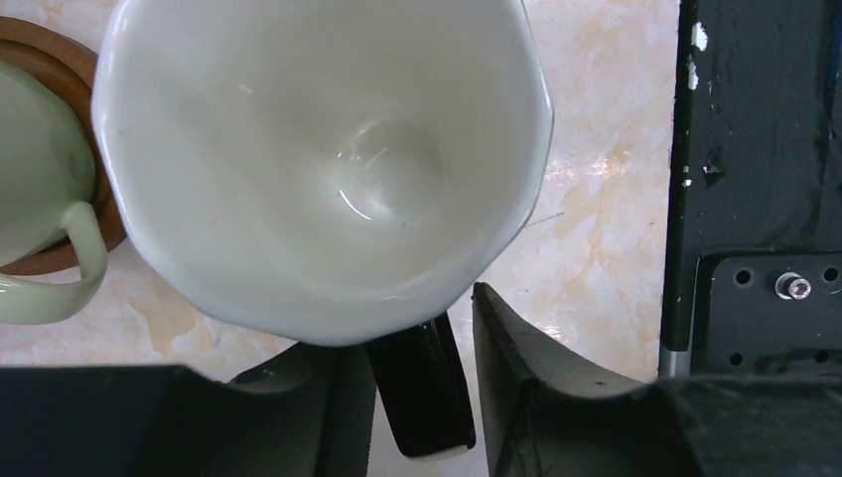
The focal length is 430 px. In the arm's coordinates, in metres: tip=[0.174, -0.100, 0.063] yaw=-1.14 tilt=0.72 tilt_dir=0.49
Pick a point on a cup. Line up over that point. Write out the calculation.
Cup: pixel (45, 151)
Where the gripper would land: (433, 262)
Error right in the picture ~ -0.142 m
Error up in the picture ~ 0.049 m
Picture right, in the arm's axes = (cos(yaw), sin(yaw)) = (cos(-1.14), sin(-1.14)) = (0.418, -0.909)
Picture up, in the arm's axes = (-sin(yaw), cos(yaw)) = (0.909, 0.418)
Move = error right * picture right + error up * picture up = -0.142 * (0.418, -0.909) + 0.049 * (0.909, 0.418) = (-0.015, 0.150) m
Target = tip + move = (0.174, -0.100) + (-0.015, 0.150) = (0.159, 0.050) m
Length of the move = sqrt((-0.015)**2 + 0.150**2) = 0.151 m
Already lined up (within 0.02 m)? 0.151 >= 0.02, so no
